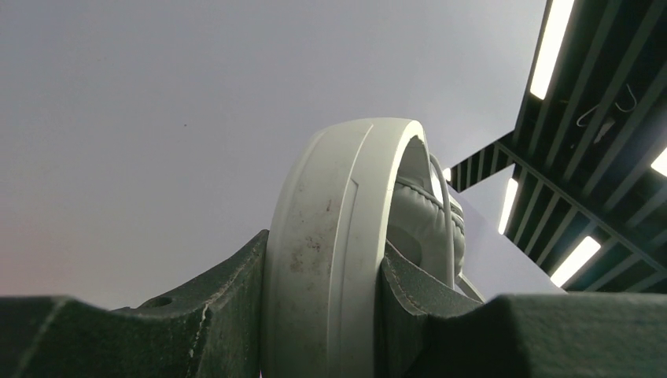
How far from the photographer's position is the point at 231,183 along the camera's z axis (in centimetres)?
65.4

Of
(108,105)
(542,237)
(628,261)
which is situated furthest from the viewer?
(542,237)

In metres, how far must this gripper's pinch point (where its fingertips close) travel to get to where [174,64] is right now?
0.428

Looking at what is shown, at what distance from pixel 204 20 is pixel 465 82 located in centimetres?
58.1

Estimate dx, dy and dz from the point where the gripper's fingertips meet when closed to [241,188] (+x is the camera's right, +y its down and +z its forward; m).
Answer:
(-0.181, -0.027, 0.526)

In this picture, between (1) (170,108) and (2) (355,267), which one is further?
(1) (170,108)

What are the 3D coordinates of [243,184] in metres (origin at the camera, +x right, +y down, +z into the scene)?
(-0.184, -0.016, 0.671)

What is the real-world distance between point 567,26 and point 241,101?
1.704 metres

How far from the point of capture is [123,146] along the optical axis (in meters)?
0.504

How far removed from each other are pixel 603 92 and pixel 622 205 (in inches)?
29.66

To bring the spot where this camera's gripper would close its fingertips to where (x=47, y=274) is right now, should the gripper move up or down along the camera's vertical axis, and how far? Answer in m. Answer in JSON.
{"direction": "down", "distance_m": 0.123}

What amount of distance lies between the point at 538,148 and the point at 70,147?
7.994 feet

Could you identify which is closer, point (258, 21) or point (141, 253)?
point (258, 21)

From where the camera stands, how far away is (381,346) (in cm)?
10.3

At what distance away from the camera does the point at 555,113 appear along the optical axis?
1934 mm

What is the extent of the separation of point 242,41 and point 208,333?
0.495m

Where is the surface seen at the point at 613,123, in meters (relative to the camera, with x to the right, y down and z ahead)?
(1.387, -0.349, 1.688)

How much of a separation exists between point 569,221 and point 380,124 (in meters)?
2.729

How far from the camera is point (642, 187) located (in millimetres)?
1766

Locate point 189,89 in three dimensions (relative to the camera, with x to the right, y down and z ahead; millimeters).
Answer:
(-215, -151, 494)

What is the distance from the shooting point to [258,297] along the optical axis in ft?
0.374

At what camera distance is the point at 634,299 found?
3.4 cm

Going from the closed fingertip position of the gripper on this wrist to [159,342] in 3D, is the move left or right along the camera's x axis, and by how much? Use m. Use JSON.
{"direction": "left", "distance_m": 0.019}

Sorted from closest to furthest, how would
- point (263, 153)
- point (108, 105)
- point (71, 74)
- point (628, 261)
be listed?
point (71, 74) < point (108, 105) < point (263, 153) < point (628, 261)

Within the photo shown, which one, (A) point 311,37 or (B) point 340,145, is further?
(A) point 311,37

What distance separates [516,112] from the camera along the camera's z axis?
98.5 centimetres

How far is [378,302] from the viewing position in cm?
10.7
